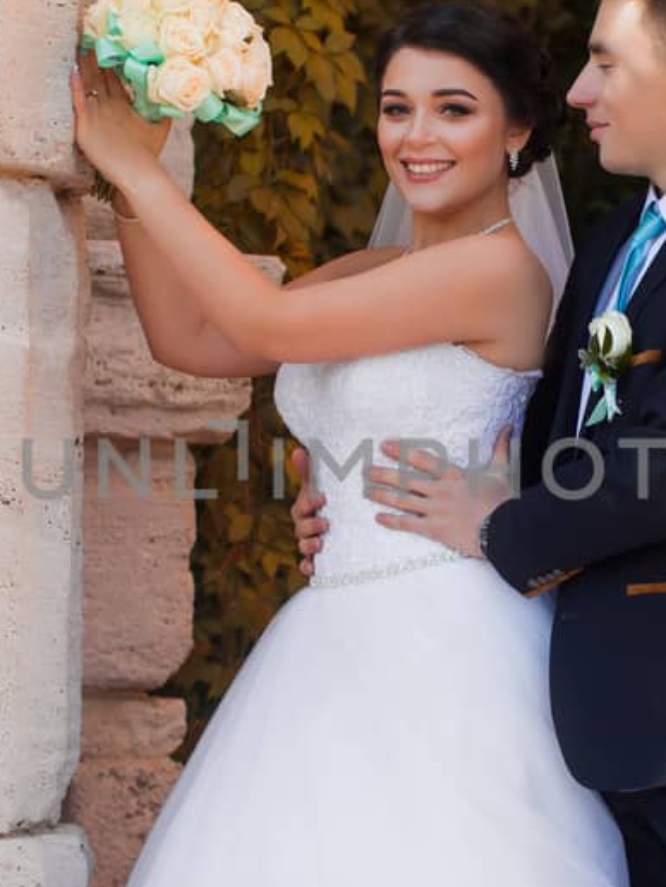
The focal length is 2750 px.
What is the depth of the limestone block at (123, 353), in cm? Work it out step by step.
Endpoints: (112, 233), (112, 437)
True span ≈ 31.6 cm
Span in pixels = 437 - 233 = 204 px
Depth = focal length * true span / span in pixels = 2750 * 31.6 / 204 = 426.0 cm
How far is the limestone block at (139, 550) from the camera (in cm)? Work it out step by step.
Endpoints: (143, 440), (143, 692)
True span ≈ 39.2 cm
Span in pixels = 692 - 440 = 252 px
Depth = focal length * true span / span in pixels = 2750 * 39.2 / 252 = 427.8 cm
